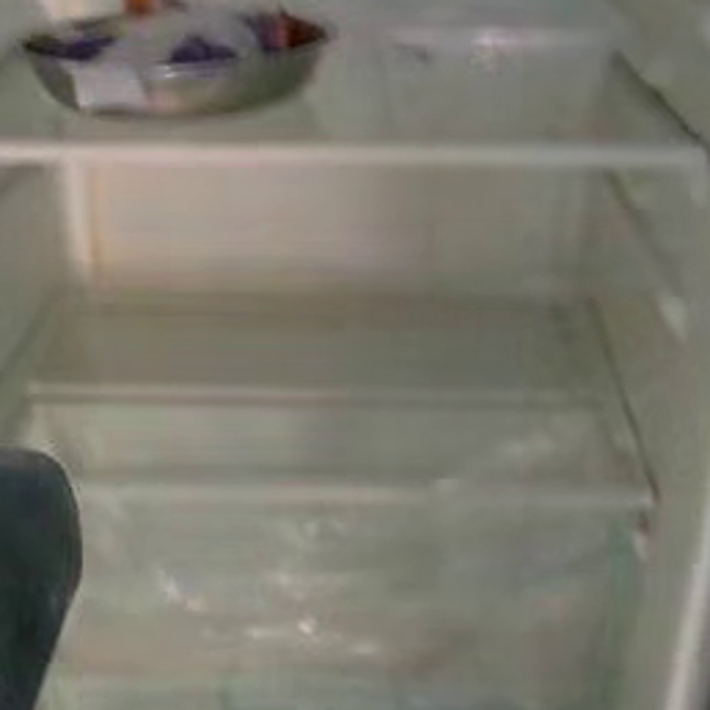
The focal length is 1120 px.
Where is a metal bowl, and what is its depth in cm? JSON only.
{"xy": [180, 53], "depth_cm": 51.2}
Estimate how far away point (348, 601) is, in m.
0.635
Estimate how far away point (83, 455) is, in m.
0.690
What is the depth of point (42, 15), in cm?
68.9
